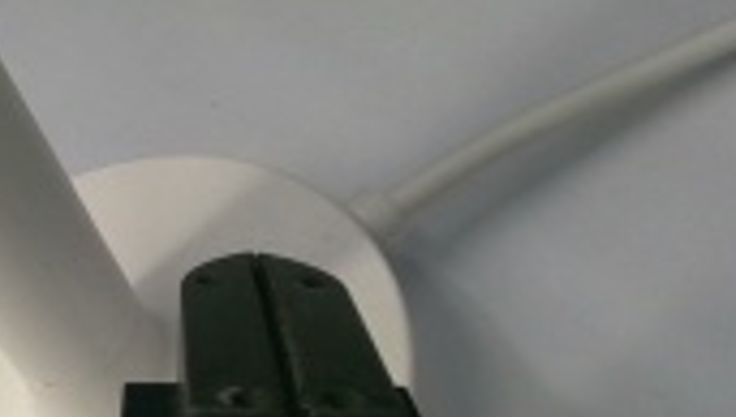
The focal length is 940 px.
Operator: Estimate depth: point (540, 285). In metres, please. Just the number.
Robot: 0.193
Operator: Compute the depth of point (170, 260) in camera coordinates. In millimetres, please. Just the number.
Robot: 168
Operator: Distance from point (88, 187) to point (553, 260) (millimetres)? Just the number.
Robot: 94
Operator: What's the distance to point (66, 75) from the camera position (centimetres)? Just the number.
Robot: 25.9
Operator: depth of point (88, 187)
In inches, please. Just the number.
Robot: 7.3
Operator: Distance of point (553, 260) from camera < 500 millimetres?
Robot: Yes.
